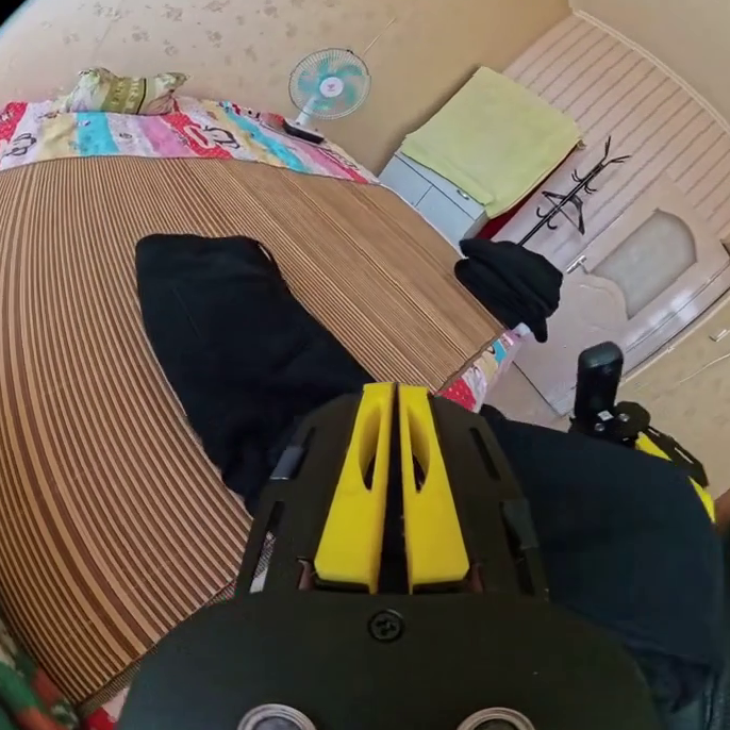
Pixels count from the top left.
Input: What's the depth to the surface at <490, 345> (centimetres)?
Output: 80.3 centimeters from the camera.
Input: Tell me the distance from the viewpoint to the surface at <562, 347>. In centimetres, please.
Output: The surface at <562, 347> sits about 231.3 centimeters away.
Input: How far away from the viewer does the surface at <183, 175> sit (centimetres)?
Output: The surface at <183, 175> sits about 56.1 centimeters away.
